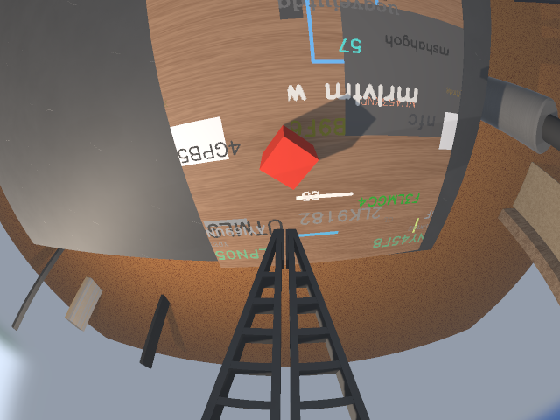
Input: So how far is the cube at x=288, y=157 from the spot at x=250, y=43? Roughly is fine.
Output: 0.10 m.
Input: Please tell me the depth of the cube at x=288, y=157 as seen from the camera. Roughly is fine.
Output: 0.17 m.
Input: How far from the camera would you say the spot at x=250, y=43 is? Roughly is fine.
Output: 0.14 m.
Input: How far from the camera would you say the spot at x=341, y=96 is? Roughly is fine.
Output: 0.17 m.
